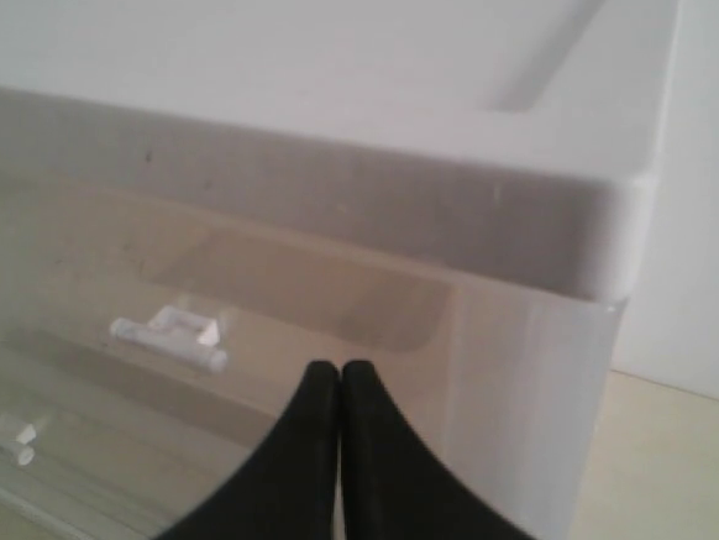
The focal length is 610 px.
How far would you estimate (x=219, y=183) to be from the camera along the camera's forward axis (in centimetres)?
9.6

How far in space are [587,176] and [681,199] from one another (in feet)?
0.801

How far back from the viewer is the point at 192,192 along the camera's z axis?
0.100 metres

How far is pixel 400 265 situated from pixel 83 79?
6.9cm

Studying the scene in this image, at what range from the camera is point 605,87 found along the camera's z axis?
0.098 metres

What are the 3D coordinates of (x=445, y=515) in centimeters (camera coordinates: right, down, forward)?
(0.9, 2.7, 6.9)

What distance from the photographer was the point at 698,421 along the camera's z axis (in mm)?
323

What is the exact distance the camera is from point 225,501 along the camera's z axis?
0.071 metres

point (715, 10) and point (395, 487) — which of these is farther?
point (715, 10)

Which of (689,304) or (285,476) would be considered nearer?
(285,476)

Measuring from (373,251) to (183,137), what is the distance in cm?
3.6

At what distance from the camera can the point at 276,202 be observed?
9.2 centimetres

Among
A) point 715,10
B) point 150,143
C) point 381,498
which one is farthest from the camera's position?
point 715,10

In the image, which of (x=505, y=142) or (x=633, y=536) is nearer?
(x=505, y=142)

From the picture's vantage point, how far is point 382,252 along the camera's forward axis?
0.087 m

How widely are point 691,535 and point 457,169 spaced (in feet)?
0.882

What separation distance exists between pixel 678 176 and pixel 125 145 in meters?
0.255

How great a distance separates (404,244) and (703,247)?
25.6 centimetres

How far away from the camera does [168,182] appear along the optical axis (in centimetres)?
10.1

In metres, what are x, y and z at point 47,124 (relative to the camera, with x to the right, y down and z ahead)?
(-0.056, -0.026, 0.109)

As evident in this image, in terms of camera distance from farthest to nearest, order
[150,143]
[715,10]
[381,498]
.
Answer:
[715,10] > [150,143] > [381,498]

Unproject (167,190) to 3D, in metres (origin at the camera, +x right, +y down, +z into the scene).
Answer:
(-0.032, -0.013, 0.102)

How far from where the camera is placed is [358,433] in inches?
3.52
